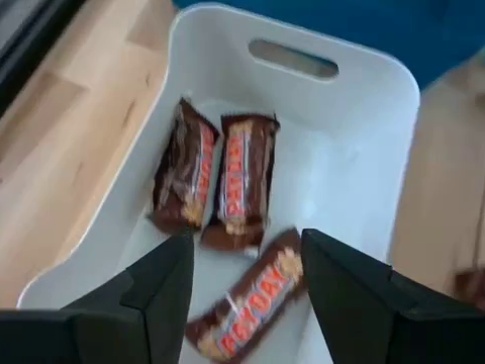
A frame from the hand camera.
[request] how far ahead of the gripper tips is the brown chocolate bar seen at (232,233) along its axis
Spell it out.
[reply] eighty-one millimetres
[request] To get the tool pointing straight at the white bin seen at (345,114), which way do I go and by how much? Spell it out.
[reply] seventy-three millimetres to the right and twenty-five millimetres up
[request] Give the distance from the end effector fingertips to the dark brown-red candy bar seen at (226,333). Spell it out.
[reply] ninety-one millimetres
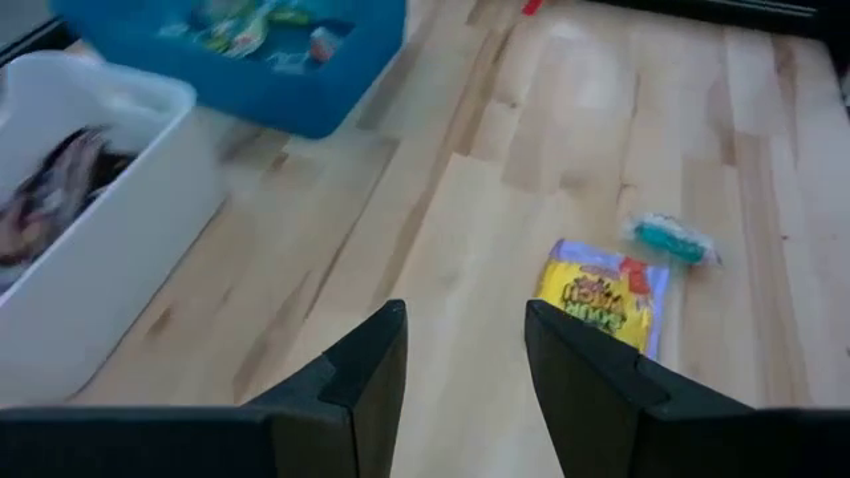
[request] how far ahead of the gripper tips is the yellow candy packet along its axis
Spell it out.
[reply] one hundred forty-seven millimetres
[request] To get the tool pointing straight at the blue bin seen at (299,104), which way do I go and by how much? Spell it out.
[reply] one hundred eight millimetres to the left and forty-three millimetres up
